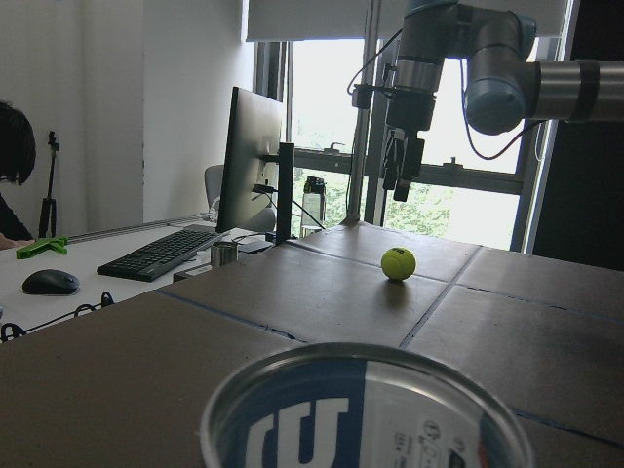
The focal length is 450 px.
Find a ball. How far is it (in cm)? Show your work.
Position in the image: (397, 260)
Opposite edges: (381, 263), (415, 263)
Apparent span = 415 - 381 = 34 px
True span ≈ 6.5 cm
Distance from the camera = focal length × true span / apparent span = 450 × 6.5 / 34 = 86.0 cm
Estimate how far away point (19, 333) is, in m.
0.602
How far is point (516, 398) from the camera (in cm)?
51.8
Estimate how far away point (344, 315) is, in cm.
70.8
